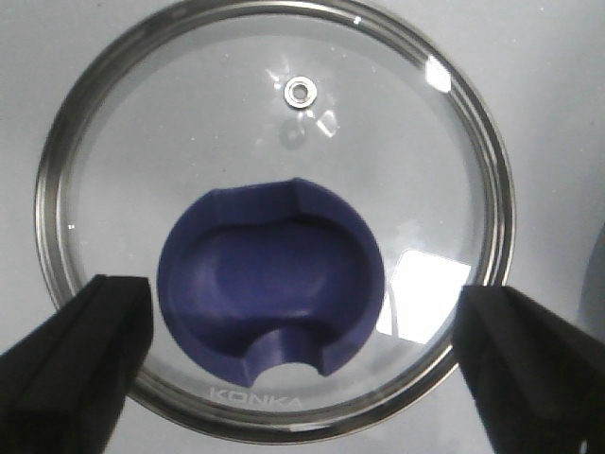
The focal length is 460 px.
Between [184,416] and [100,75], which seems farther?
[184,416]

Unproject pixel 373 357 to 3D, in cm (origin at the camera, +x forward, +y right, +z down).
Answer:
(19.2, 2.9, 6.2)

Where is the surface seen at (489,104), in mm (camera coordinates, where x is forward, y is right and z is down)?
(171, 68, -37)

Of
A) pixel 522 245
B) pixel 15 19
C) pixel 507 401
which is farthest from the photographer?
pixel 522 245

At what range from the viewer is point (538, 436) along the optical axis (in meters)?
0.068

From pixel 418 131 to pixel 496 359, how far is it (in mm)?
105

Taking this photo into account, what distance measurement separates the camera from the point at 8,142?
0.171 meters

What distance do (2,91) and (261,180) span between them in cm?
9.7

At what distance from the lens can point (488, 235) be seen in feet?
0.581

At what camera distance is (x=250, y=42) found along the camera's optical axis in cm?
16.5

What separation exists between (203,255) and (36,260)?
92 millimetres

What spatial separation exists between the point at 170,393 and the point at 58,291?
0.060 meters

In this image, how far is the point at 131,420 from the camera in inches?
7.69

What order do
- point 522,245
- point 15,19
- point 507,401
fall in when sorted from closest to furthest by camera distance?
point 507,401 → point 15,19 → point 522,245

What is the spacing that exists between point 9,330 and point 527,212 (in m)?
0.209

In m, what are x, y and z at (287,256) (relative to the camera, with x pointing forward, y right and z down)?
(0.132, -0.004, 0.015)

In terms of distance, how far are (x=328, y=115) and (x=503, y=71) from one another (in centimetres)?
6.5

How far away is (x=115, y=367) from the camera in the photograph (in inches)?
3.29

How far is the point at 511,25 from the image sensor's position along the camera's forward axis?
0.164 m

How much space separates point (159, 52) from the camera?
0.165 m

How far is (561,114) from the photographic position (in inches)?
6.76

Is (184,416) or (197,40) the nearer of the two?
(197,40)

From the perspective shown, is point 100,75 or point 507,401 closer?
point 507,401
